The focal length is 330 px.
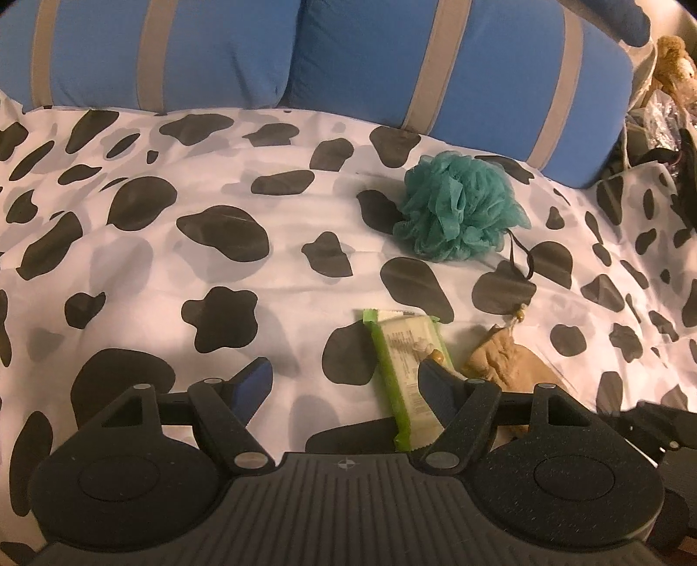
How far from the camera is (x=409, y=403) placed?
205 mm

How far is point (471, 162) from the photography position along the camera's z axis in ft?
0.871

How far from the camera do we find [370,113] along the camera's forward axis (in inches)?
15.95

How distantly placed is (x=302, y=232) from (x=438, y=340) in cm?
15.1

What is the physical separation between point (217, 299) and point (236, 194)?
106 mm

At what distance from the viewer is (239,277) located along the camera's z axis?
25.3 cm

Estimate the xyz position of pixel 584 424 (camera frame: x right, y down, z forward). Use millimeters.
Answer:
(64, 36, 65)

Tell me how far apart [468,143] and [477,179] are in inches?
8.74

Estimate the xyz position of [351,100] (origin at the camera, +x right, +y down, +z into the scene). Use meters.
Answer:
(0.008, -0.263, 0.394)

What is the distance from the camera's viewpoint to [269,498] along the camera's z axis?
50mm

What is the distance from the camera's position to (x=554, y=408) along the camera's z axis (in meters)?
0.078

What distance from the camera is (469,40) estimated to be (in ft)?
1.043

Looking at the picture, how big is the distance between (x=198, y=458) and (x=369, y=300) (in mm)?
217

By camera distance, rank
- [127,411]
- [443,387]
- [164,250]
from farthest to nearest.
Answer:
[164,250] → [443,387] → [127,411]

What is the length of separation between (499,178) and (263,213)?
0.723 feet

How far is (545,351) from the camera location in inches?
10.56

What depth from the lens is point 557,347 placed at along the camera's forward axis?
10.65 inches

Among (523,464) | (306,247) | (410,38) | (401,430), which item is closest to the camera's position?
(523,464)

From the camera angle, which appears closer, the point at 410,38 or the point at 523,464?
the point at 523,464

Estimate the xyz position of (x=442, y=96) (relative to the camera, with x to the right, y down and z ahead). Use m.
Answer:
(0.134, -0.270, 0.378)

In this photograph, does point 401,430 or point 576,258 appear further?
point 576,258

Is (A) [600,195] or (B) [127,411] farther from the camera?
(A) [600,195]

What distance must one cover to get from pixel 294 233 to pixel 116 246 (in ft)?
0.533
